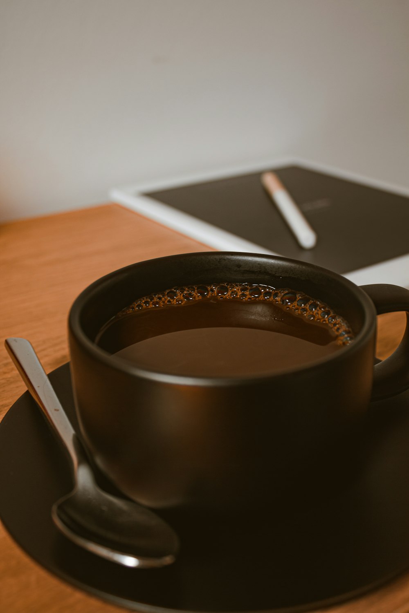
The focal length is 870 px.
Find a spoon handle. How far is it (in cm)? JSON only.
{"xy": [42, 391], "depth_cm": 30.8}
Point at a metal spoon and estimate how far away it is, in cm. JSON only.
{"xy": [86, 496], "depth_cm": 25.8}
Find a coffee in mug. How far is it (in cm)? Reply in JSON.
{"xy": [224, 330], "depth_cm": 29.7}
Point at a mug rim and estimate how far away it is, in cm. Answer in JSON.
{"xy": [207, 379], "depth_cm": 23.6}
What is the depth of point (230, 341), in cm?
28.9
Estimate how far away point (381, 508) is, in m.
0.264
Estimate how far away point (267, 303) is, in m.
0.306
